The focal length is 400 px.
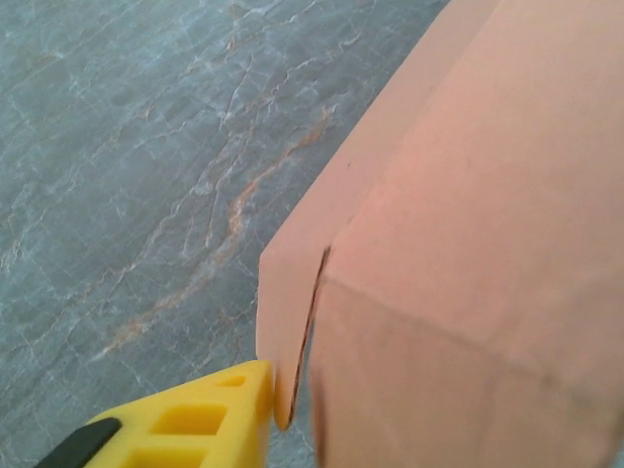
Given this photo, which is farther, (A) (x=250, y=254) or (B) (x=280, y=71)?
(B) (x=280, y=71)

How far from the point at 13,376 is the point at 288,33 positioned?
24.4cm

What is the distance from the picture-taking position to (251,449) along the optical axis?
69 mm

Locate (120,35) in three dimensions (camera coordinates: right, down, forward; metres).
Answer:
(-0.132, -0.136, 0.269)

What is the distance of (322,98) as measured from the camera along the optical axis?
0.225m

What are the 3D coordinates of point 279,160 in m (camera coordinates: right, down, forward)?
(-0.018, -0.040, 0.216)

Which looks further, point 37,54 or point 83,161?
point 37,54

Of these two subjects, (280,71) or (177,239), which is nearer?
(177,239)

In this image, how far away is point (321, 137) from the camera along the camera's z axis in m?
0.216

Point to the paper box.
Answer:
(475,221)

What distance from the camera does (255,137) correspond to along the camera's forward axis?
223mm

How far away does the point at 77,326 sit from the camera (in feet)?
0.665

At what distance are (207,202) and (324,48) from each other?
0.380 ft

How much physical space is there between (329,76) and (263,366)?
0.616 ft

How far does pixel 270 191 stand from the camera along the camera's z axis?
8.28 inches

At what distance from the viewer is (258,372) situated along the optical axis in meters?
0.082

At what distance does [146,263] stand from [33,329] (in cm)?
6.8

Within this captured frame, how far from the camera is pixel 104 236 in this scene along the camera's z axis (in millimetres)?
218
